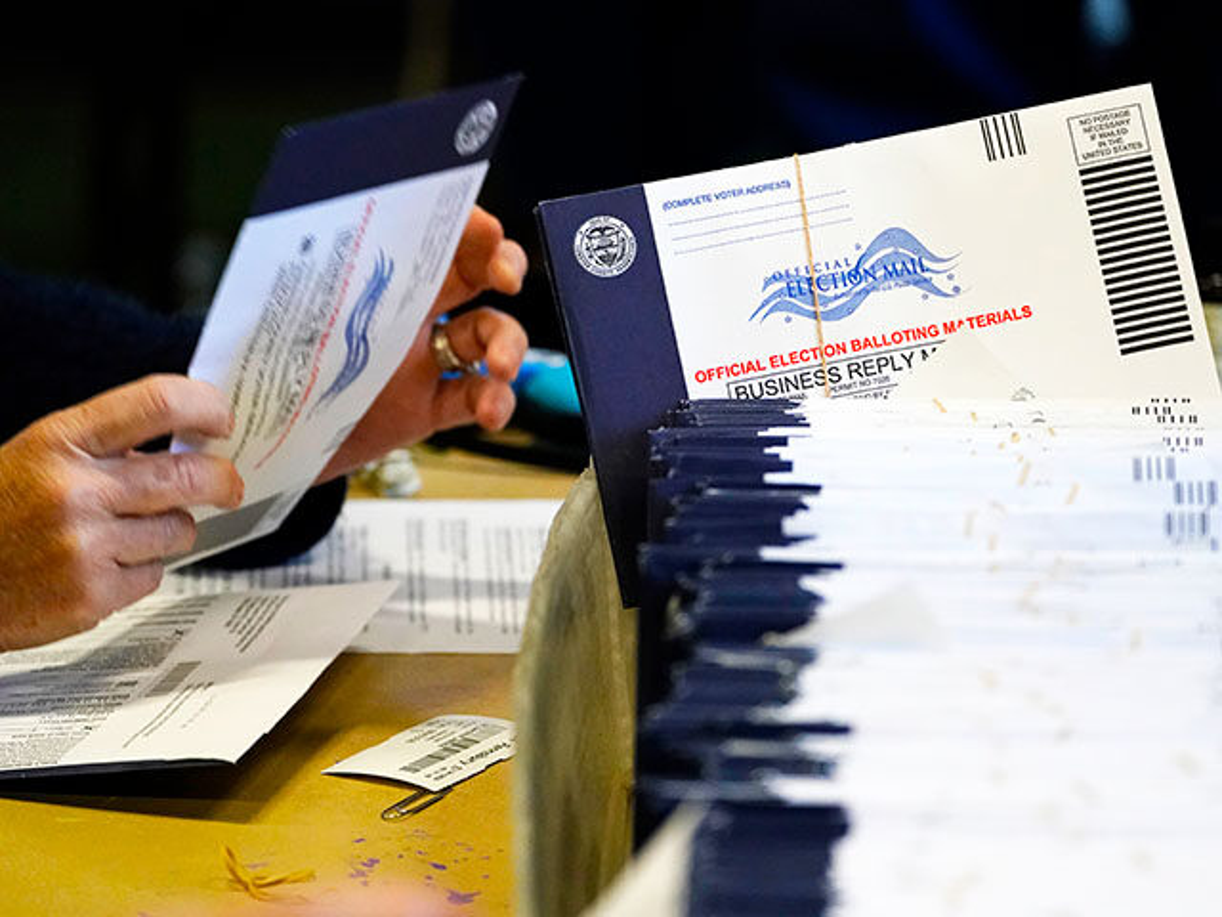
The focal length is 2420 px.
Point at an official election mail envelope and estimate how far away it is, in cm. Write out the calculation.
Pixel: (335, 287)
Endpoints: (186, 562), (434, 96)
Span in pixels = sqrt((434 - 186)**2 + (562 - 96)**2) = 528 px
Real span ~ 20.1 cm
Depth = focal length * real span / span in pixels = 2420 * 20.1 / 528 = 92.1 cm
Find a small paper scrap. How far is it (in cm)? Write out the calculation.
Pixel: (434, 751)
Endpoints: (323, 772), (512, 738)
Span in pixels = sqrt((512 - 323)**2 + (772 - 738)**2) = 192 px
Real span ~ 7.0 cm
Depth = focal length * real span / span in pixels = 2420 * 7.0 / 192 = 88.2 cm
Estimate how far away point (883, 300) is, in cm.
79.4
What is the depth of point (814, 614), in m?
0.647
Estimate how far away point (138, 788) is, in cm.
85.2
